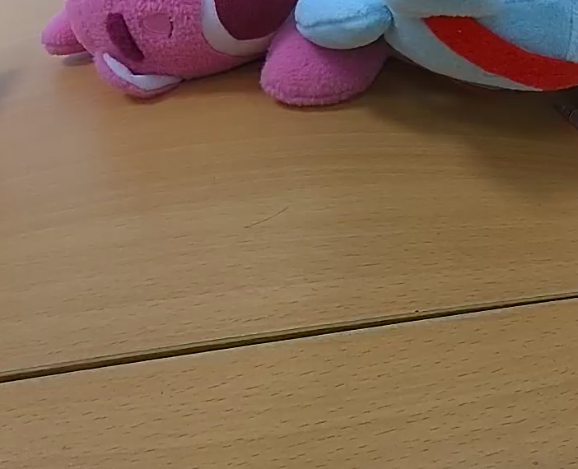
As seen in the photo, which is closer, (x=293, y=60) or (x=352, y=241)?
(x=352, y=241)

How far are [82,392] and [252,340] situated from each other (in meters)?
0.051

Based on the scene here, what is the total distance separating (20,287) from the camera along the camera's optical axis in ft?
0.524

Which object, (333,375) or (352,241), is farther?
(352,241)

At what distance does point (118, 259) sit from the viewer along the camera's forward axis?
168mm

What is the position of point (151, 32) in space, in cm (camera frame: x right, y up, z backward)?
(-6.6, 10.4, -23.3)

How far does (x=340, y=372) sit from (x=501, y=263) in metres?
0.074

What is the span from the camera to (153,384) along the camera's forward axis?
0.426ft

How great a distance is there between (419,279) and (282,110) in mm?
123

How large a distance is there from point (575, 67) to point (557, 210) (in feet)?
0.205

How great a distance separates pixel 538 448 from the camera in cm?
11.3

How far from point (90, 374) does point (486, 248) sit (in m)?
0.137

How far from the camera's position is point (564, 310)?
149 millimetres

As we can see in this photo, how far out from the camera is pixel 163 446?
0.116 m

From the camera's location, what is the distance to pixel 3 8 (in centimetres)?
56.1

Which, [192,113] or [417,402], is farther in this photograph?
[192,113]

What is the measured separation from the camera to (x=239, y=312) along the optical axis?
0.489 ft

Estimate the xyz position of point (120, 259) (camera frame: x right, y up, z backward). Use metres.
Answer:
(-0.057, -0.007, -0.167)

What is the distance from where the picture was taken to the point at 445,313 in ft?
0.487

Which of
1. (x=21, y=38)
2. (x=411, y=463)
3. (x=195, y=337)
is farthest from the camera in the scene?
(x=21, y=38)

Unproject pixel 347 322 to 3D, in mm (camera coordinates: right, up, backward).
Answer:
(17, -25, -146)

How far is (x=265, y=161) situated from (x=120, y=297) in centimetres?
8.6

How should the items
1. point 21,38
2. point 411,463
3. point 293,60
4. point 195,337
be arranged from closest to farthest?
point 411,463 < point 195,337 < point 293,60 < point 21,38
